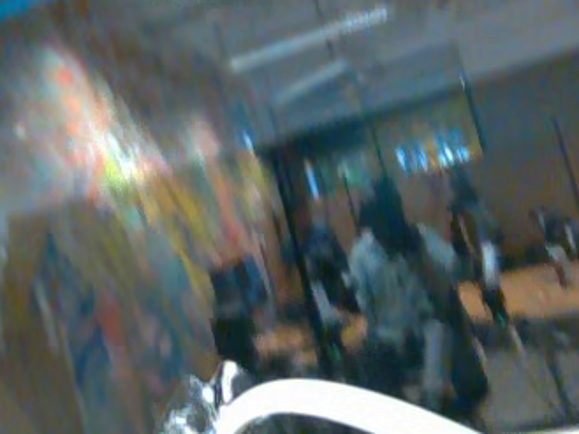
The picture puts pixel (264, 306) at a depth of 32 inches.
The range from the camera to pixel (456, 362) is 31 inches.
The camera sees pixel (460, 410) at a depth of 31 inches.
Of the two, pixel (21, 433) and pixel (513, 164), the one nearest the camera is pixel (513, 164).
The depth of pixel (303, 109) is 32 inches.
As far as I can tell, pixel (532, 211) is 30 inches from the camera.
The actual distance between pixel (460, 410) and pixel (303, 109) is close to 18 inches.
